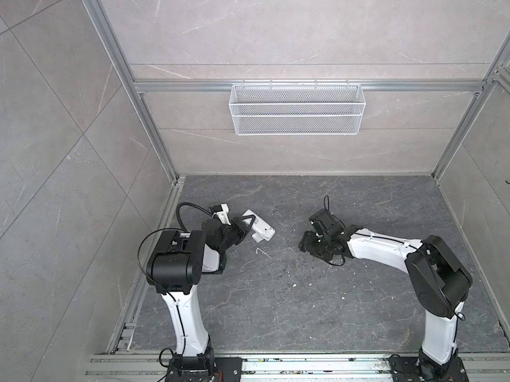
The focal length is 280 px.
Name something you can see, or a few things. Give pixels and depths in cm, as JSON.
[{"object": "aluminium mounting rail", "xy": [489, 371], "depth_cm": 76.7}, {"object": "white wire mesh basket", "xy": [331, 111], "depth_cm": 90.2}]
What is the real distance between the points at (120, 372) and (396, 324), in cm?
79.7
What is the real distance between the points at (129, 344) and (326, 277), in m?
0.622
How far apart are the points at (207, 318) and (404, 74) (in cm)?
101.1
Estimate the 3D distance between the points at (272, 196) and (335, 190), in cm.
27.1
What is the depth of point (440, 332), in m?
0.580
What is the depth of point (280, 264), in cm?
95.8
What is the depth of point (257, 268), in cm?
95.5
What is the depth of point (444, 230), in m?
1.054
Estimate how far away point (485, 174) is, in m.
0.996
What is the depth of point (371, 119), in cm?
105.2
